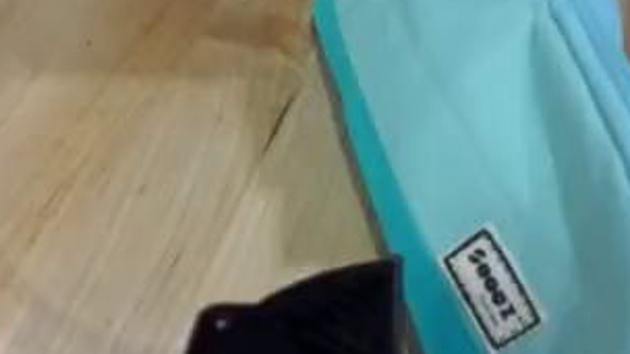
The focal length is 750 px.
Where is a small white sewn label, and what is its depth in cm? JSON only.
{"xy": [492, 290], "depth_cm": 21.7}
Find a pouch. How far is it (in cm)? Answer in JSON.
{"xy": [523, 189], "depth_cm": 21.6}
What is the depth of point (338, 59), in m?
0.288
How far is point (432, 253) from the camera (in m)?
0.231
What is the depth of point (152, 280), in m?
0.250
